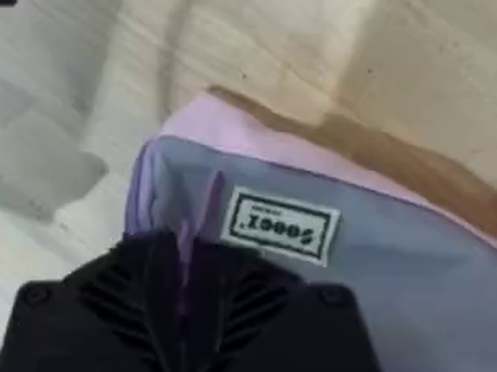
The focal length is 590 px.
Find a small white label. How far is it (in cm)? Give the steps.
Location: (279, 227)
Opposite edges: (226, 210), (331, 238)
Size in pixels = √((331 − 226)² + (238 − 210)²) = 109 px
Real size ≈ 3.8 cm
Distance from the camera = focal length × real size / size in pixels = 590 × 3.8 / 109 = 20.6 cm
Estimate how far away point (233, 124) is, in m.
0.225
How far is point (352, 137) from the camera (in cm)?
23.7
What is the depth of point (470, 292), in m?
0.196
